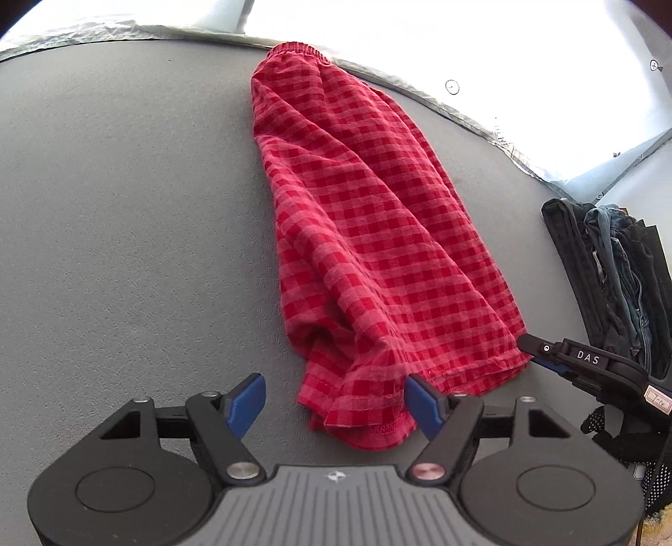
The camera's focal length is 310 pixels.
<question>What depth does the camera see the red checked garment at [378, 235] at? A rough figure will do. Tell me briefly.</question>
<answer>Close to 0.18m.</answer>
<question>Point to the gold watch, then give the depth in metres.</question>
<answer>I can't tell, because I don't see any gold watch.</answer>
